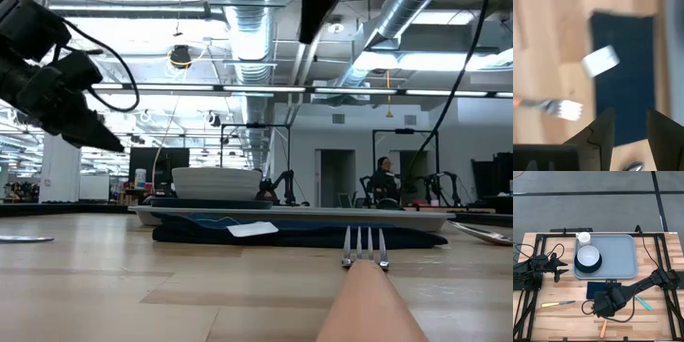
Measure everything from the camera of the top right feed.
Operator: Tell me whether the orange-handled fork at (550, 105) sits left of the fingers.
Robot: yep
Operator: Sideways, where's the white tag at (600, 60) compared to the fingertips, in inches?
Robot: left: 1.4 in
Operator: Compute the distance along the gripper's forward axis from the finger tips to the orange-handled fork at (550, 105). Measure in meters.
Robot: about 0.125 m
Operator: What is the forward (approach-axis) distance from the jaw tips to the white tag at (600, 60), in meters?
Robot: about 0.157 m
